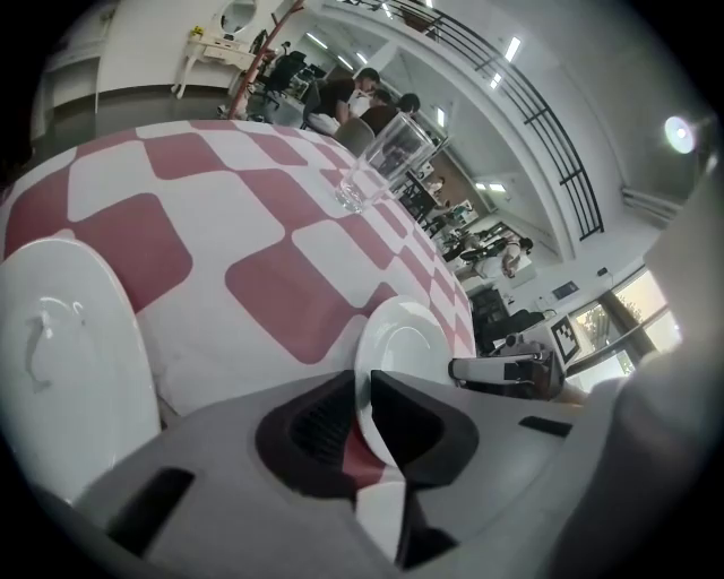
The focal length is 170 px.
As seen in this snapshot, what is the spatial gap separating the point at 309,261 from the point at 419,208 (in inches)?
88.05

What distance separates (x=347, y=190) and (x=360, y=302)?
14.6 cm

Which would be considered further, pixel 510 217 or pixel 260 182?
pixel 510 217

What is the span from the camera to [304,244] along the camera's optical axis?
5.55 inches

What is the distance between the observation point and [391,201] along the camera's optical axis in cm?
37.9

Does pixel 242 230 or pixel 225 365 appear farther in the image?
pixel 242 230

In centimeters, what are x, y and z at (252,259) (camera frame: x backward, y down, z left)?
(-10.4, -2.0, 7.4)

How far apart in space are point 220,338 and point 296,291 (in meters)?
0.058

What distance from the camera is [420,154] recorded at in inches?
6.25

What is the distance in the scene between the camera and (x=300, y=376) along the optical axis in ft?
0.303

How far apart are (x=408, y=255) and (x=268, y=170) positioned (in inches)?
9.40

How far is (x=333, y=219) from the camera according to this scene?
0.186 m

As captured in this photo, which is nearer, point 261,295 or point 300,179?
point 261,295

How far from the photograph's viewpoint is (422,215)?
1916 mm

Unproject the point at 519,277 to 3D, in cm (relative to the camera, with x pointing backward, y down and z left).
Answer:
(-249.6, -20.5, -291.9)

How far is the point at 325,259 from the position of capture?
0.150 meters

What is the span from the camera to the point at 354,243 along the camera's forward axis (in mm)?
192

